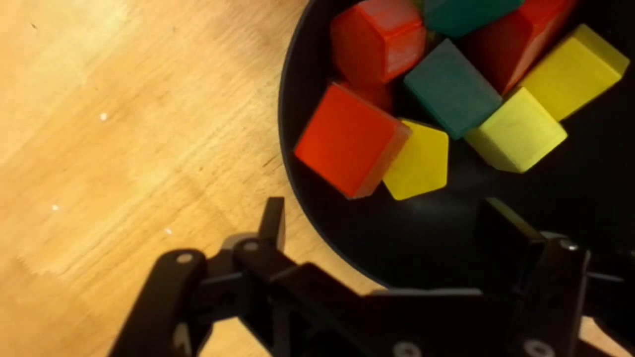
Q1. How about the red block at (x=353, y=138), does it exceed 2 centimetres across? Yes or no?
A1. yes

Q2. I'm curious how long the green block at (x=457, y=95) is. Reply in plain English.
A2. Along its longest axis, the green block at (x=457, y=95) measures 4.0 centimetres.

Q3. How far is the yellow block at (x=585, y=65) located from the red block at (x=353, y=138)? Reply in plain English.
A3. The yellow block at (x=585, y=65) and the red block at (x=353, y=138) sit about 10.8 centimetres from each other.

